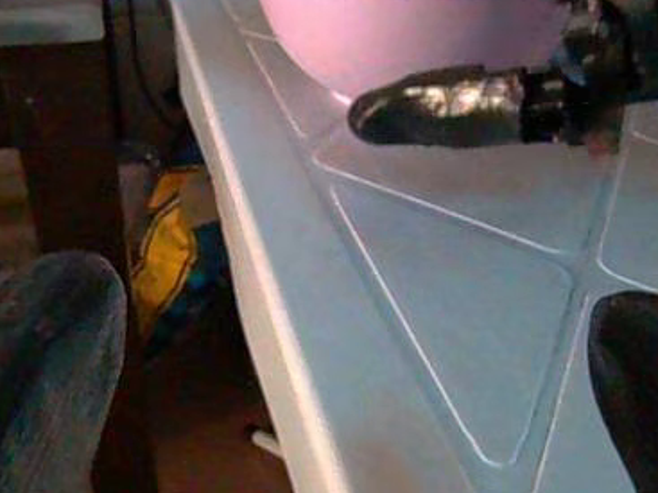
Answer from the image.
depth reading for the spot at pixel (377, 268):
214 millimeters.
depth reading for the spot at pixel (253, 119):
301 millimeters.
depth reading for the spot at pixel (4, 122):
449 millimeters.
depth reading for the spot at pixel (339, 174):
261 millimeters.
depth reading for the spot at pixel (476, 330):
192 millimeters.
